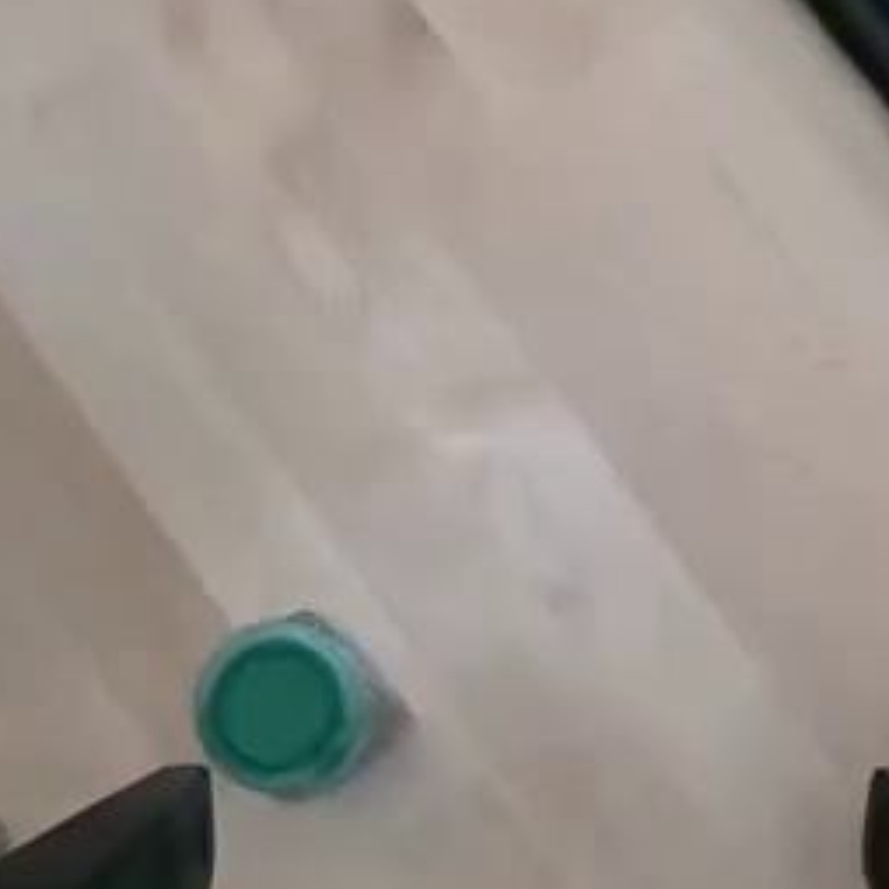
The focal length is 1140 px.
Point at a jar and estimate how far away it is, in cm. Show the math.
Position in the image: (281, 708)
Endpoints: (223, 641), (356, 775)
Apparent size = sqrt((356 - 223)**2 + (775 - 641)**2) = 189 px
Physical size ~ 5.0 cm
Distance = focal length * physical size / apparent size = 1140 * 5.0 / 189 = 30.2 cm
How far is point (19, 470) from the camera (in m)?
0.410
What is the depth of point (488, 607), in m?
0.396
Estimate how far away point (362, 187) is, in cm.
41.1
